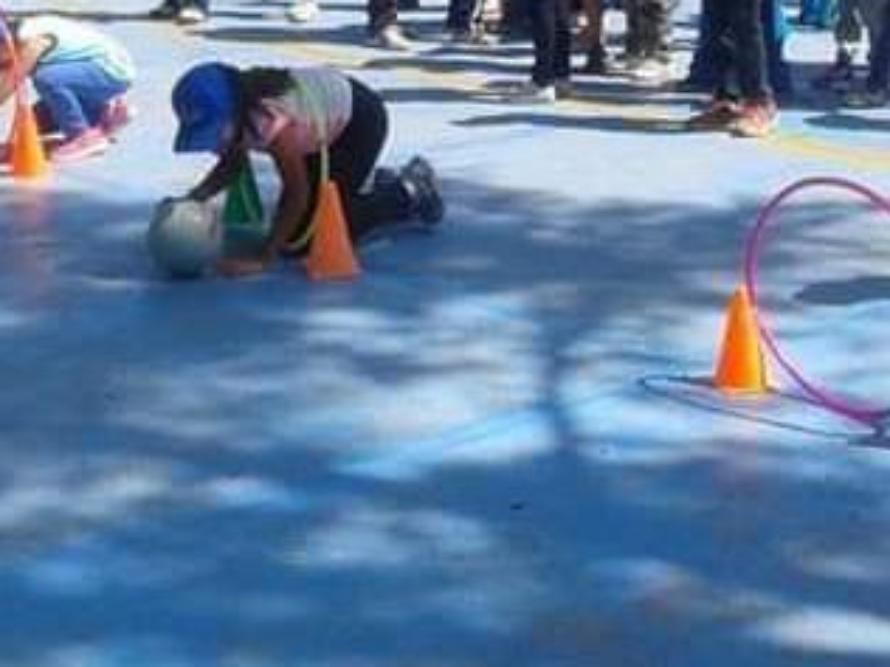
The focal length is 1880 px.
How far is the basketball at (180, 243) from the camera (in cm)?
638.3
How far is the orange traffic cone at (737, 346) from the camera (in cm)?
532.0
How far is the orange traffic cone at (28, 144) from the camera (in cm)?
801.6
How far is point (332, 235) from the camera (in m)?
6.438
